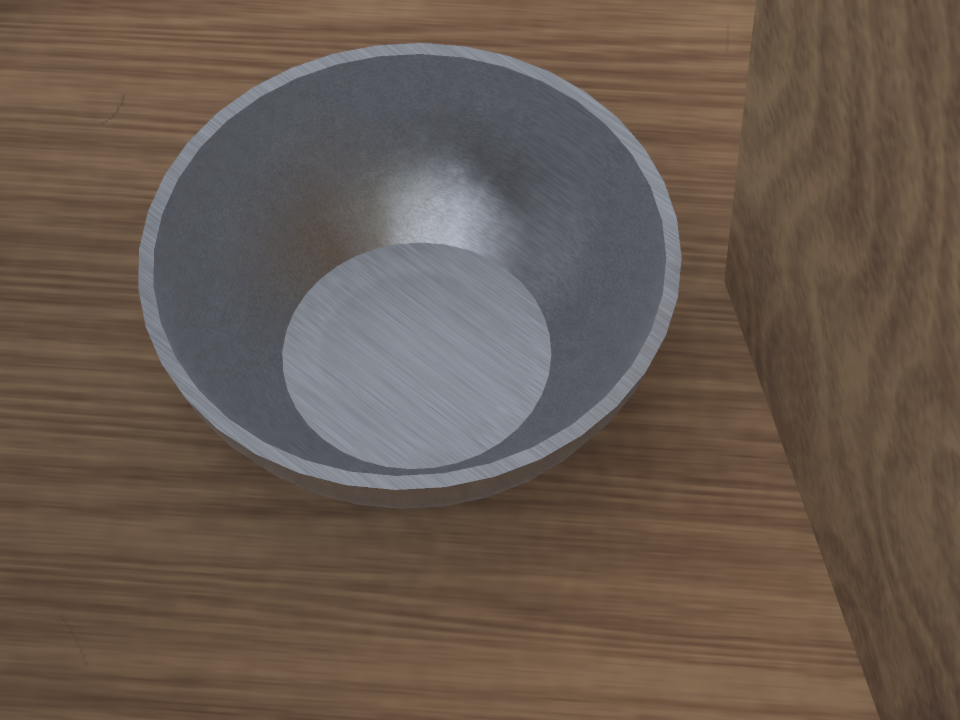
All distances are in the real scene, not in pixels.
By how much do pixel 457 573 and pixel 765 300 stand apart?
0.274 ft

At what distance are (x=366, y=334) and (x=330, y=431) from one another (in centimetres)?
2.5

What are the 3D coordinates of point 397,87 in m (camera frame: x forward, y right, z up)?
(0.529, -0.018, 0.058)

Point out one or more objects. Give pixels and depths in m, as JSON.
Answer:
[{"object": "bowl", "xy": [410, 273], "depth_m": 0.538}]

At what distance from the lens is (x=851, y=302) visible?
0.44m

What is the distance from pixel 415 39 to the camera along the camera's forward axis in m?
0.58

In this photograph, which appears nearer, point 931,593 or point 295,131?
point 931,593

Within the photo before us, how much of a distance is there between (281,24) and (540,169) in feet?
0.28

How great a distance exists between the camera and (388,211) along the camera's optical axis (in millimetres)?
541

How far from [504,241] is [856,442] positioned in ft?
0.36

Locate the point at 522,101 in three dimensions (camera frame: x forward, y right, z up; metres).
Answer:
(0.525, 0.009, 0.054)

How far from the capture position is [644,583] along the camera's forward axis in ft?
1.64

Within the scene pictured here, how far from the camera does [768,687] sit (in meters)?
0.49

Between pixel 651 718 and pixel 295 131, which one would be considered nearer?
pixel 651 718

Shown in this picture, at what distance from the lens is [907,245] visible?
1.311 ft

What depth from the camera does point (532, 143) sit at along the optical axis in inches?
20.84

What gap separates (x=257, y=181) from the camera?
0.53 metres

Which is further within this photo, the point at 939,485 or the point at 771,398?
the point at 771,398
